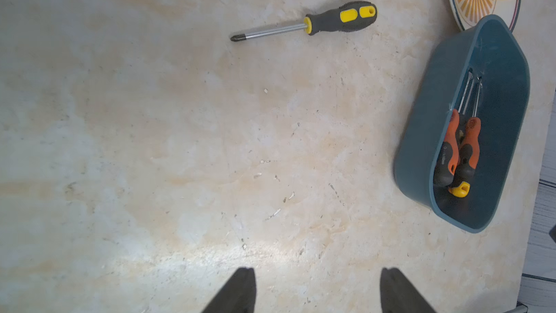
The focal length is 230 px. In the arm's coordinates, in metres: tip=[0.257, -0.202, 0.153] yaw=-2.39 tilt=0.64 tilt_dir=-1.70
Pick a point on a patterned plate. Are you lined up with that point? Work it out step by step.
Patterned plate: pixel (473, 3)
Going straight down, the gripper lands at: (235, 189)
Gap right in the picture ≈ 0.353 m
Gap up in the picture ≈ 0.226 m
Picture right, in the arm's axes = (cos(yaw), sin(yaw)) = (cos(-2.39), sin(-2.39)) = (-0.731, -0.683)
Picture up, in the arm's axes = (-sin(yaw), cos(yaw)) = (0.683, -0.731)
Move = gap right × picture right + gap up × picture up = 0.353 × (-0.731, -0.683) + 0.226 × (0.683, -0.731) = (-0.104, -0.406) m
Goal = tip + move = (0.257, -0.202) + (-0.104, -0.406) = (0.153, -0.608) m
Length of the move = √((-0.104)² + (-0.406)²) = 0.419 m
Lined up (within 0.02 m)? 0.419 ≥ 0.02, so no
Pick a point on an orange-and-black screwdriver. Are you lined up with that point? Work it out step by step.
Orange-and-black screwdriver: pixel (468, 151)
Going straight down, the gripper lands at: (235, 189)
Gap right in the picture ≈ 0.291 m
Gap up in the picture ≈ 0.021 m
Picture right, in the arm's axes = (cos(yaw), sin(yaw)) = (cos(-2.39), sin(-2.39)) = (-0.731, -0.683)
Picture up, in the arm's axes = (-sin(yaw), cos(yaw)) = (0.683, -0.731)
Move = gap right × picture right + gap up × picture up = 0.291 × (-0.731, -0.683) + 0.021 × (0.683, -0.731) = (-0.198, -0.214) m
Goal = tip + move = (0.257, -0.202) + (-0.198, -0.214) = (0.059, -0.416) m
Length of the move = √((-0.198)² + (-0.214)²) = 0.292 m
Lined up (within 0.02 m)? 0.292 ≥ 0.02, so no
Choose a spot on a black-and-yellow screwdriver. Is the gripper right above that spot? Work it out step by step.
Black-and-yellow screwdriver: pixel (354, 15)
Going straight down, the gripper lands at: (235, 189)
Gap right in the picture ≈ 0.115 m
Gap up in the picture ≈ 0.160 m
Picture right, in the arm's axes = (cos(yaw), sin(yaw)) = (cos(-2.39), sin(-2.39)) = (-0.731, -0.683)
Picture up, in the arm's axes = (-sin(yaw), cos(yaw)) = (0.683, -0.731)
Move = gap right × picture right + gap up × picture up = 0.115 × (-0.731, -0.683) + 0.160 × (0.683, -0.731) = (0.025, -0.196) m
Goal = tip + move = (0.257, -0.202) + (0.025, -0.196) = (0.282, -0.398) m
Length of the move = √(0.025² + (-0.196)²) = 0.198 m
Lined up (within 0.02 m)? 0.198 ≥ 0.02, so no
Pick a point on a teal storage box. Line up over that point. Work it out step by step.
Teal storage box: pixel (484, 50)
Going straight down, the gripper lands at: (235, 189)
Gap right in the picture ≈ 0.341 m
Gap up in the picture ≈ 0.152 m
Picture right, in the arm's axes = (cos(yaw), sin(yaw)) = (cos(-2.39), sin(-2.39)) = (-0.731, -0.683)
Picture up, in the arm's axes = (-sin(yaw), cos(yaw)) = (0.683, -0.731)
Move = gap right × picture right + gap up × picture up = 0.341 × (-0.731, -0.683) + 0.152 × (0.683, -0.731) = (-0.145, -0.344) m
Goal = tip + move = (0.257, -0.202) + (-0.145, -0.344) = (0.112, -0.546) m
Length of the move = √((-0.145)² + (-0.344)²) = 0.373 m
Lined up to begin with (within 0.02 m)? 0.373 ≥ 0.02, so no
